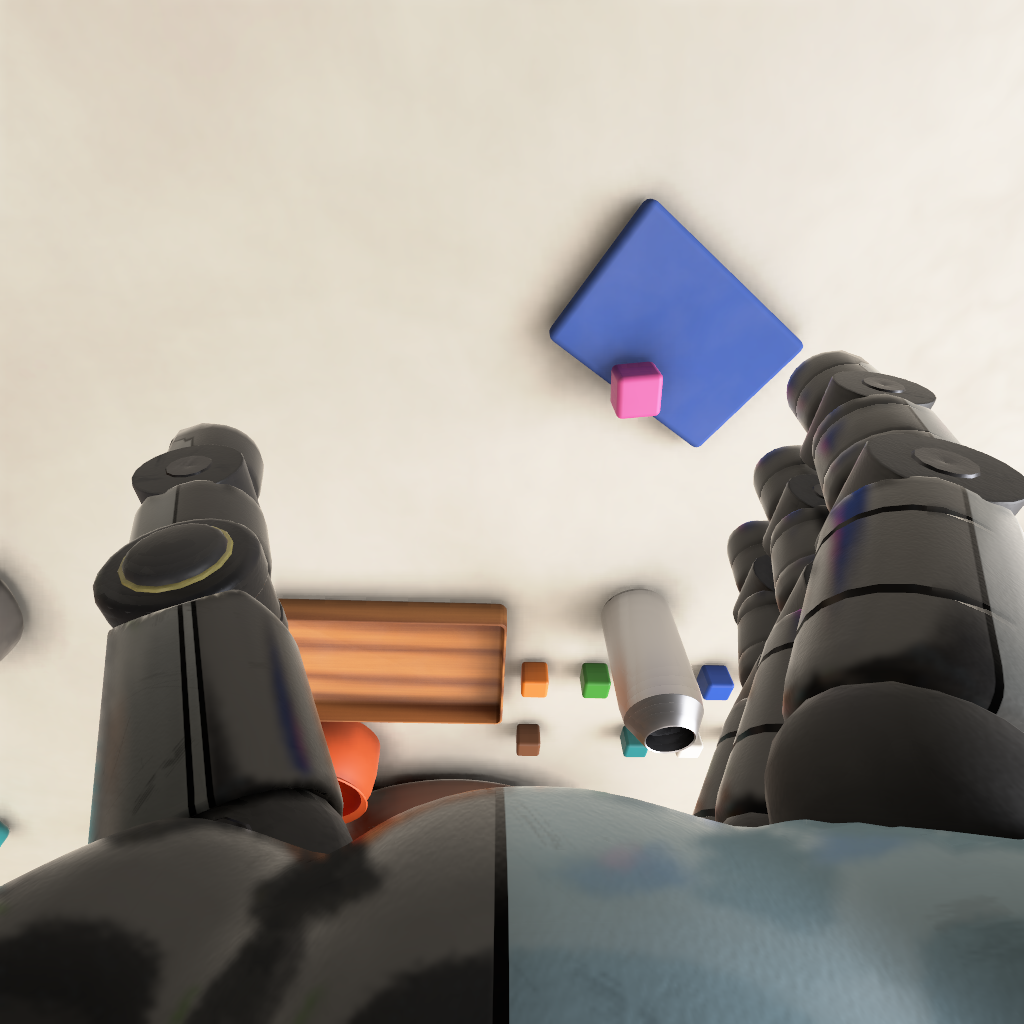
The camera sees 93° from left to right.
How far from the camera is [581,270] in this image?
1.050 feet

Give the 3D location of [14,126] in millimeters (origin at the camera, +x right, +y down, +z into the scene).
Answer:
(-282, -218, 274)

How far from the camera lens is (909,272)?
1.057 ft

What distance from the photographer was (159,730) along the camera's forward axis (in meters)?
0.067

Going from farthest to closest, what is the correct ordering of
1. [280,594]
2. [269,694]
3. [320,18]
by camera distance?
[280,594] → [320,18] → [269,694]

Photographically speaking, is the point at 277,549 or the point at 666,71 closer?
the point at 666,71

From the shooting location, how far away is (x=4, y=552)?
459 mm

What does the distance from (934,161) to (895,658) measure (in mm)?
388

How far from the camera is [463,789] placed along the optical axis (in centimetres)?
68.0

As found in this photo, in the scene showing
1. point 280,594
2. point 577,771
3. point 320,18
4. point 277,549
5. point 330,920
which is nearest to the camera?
point 330,920

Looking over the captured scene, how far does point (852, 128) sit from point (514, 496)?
319 mm

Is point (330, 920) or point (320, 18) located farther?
point (320, 18)

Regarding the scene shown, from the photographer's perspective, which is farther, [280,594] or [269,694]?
[280,594]

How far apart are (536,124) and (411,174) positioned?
7.7 centimetres

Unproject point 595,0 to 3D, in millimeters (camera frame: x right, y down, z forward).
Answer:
(43, -261, 247)

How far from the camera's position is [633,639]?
1.458 feet

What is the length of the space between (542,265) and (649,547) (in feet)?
0.874

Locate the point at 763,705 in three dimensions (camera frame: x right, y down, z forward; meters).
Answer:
(0.043, 0.033, 0.083)

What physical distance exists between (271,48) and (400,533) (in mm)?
329

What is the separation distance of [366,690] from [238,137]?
530 millimetres

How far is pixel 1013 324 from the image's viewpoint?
34.2cm

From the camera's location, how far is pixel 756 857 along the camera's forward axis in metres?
0.033

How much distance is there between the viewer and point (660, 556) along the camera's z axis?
0.468 meters
